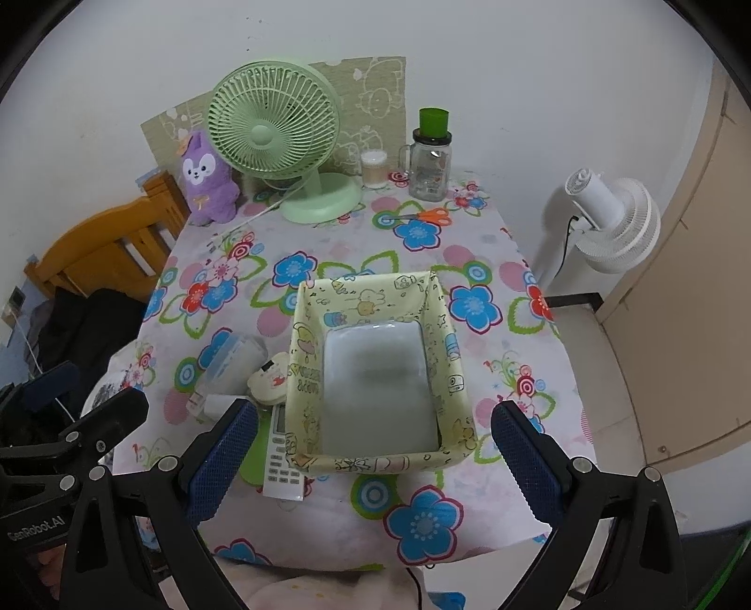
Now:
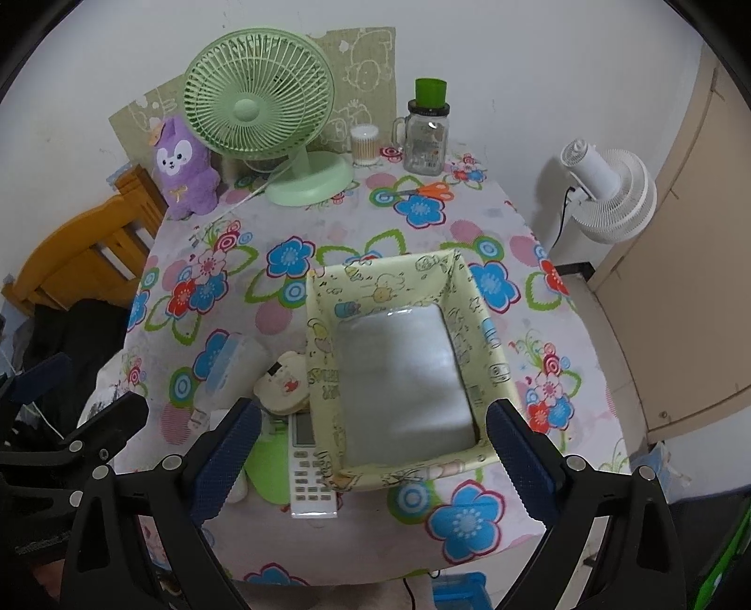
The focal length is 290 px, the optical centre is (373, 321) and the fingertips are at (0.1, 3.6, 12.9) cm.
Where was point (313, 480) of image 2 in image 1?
[285, 464]
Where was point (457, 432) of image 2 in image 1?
[423, 436]
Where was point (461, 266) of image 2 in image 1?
[435, 286]
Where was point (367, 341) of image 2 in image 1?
[352, 349]
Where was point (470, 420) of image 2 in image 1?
[434, 426]
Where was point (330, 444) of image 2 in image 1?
[298, 428]
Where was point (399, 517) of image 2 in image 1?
[360, 511]
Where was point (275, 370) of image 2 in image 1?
[268, 367]
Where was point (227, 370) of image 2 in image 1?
[226, 361]
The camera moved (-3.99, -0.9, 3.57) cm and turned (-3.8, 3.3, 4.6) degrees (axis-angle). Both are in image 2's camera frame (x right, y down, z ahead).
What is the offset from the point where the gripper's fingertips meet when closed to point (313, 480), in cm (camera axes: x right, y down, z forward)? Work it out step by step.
In image 1: (285, 464)
Lens distortion: large, but it mostly cancels out here
Corrected for the turn = (285, 464) rotated by (3.8, -3.3, -4.6) degrees = (280, 450)
Shift in x = 280 - 313 = -33 px
Pixels from centre = 280 - 373 = -93 px
Depth = (focal length * move right - pixels from centre * move ahead) / shift = (290 * (-3.99) - (-93) * 3.57) / (-33) = (-1157.1 - (-332.01)) / (-33) = -825.09 / (-33) = 25.0 cm
Right of the camera ≈ -5.9 cm
Down from the camera ≈ 15.6 cm
From the fingertips = (right, down, depth) - fingertips = (-5.9, 15.6, 25.0) - (0.1, 3.6, 12.9) = (-6.0, 12.0, 12.1) cm
Between the fingers? no
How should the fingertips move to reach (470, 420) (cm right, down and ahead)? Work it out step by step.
In image 1: (434, 426)
Lens distortion: small
Corrected for the turn = (434, 426) rotated by (3.8, -3.3, -4.6) degrees = (423, 399)
Shift in x = 423 - 470 = -47 px
Pixels from centre = 423 - 373 = 50 px
Depth = (focal length * move right - pixels from centre * move ahead) / shift = (290 * (-3.99) - 50 * 3.57) / (-47) = (-1157.1 - 178.5) / (-47) = -1335.6 / (-47) = 28.4 cm
Right of the camera ≈ 10.4 cm
Down from the camera ≈ 10.6 cm
From the fingertips = (right, down, depth) - fingertips = (10.4, 10.6, 28.4) - (0.1, 3.6, 12.9) = (10.3, 7.0, 15.5) cm
Between the fingers? no
